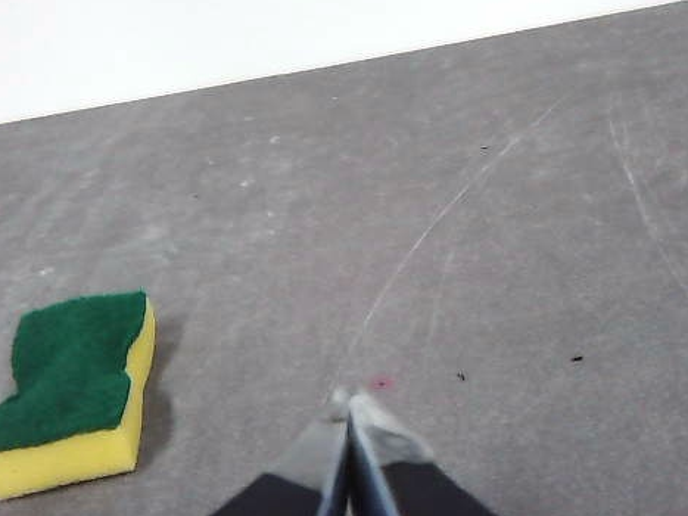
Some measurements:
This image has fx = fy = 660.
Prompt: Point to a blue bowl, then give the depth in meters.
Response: blue bowl not found

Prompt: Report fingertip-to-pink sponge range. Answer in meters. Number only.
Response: pink sponge not found

